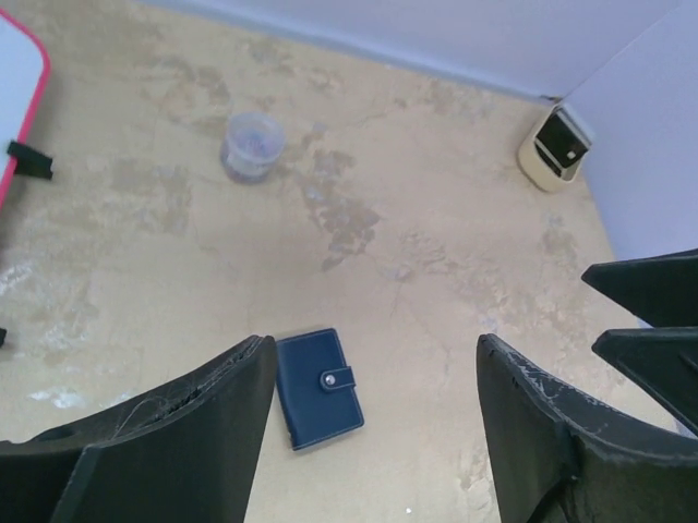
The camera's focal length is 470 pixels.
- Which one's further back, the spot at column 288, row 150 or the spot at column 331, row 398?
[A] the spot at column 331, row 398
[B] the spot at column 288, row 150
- [B]
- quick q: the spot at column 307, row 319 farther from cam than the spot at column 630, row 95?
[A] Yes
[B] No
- [B]
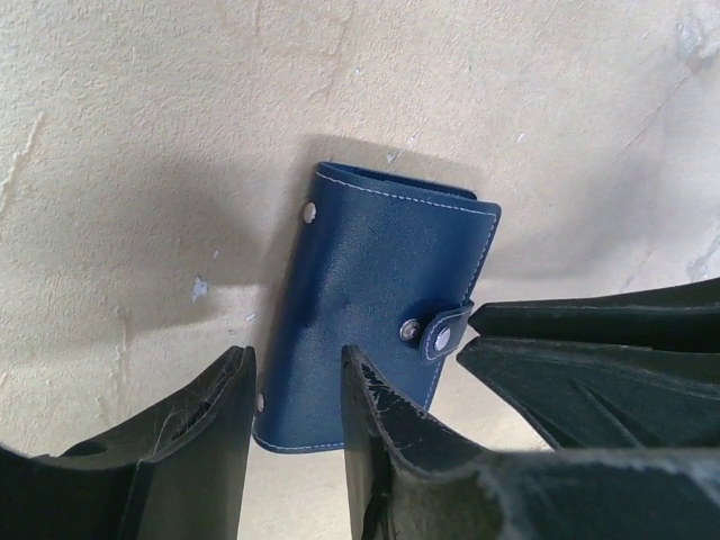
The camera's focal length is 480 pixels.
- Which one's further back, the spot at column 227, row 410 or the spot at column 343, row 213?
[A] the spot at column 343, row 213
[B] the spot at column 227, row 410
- [A]
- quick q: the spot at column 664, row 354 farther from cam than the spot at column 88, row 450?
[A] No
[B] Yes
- [B]
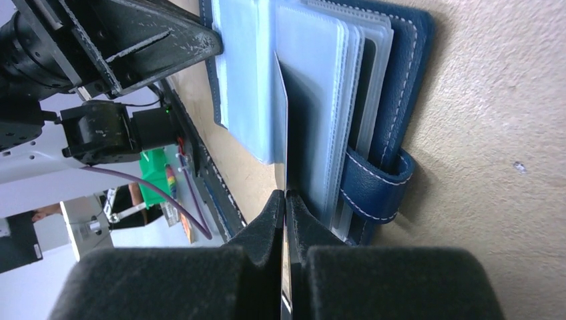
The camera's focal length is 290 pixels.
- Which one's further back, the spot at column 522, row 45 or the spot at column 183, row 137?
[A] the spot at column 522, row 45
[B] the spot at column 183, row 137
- [B]
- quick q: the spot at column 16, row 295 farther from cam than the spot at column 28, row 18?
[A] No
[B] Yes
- [B]
